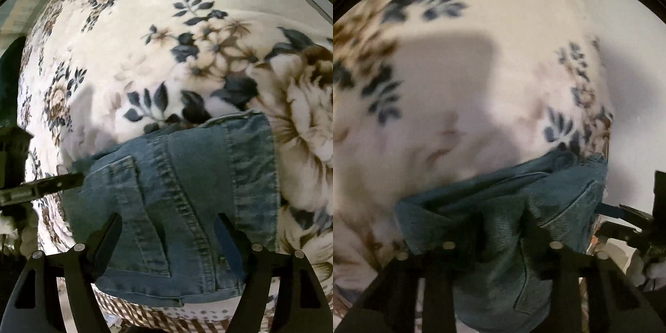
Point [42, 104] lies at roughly 31 centimetres from the camera.
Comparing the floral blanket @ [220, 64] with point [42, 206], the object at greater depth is point [42, 206].
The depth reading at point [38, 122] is 33 centimetres.
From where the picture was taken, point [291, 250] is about 12 centimetres away.
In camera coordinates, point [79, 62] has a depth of 22 centimetres.
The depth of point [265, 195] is 10 centimetres.
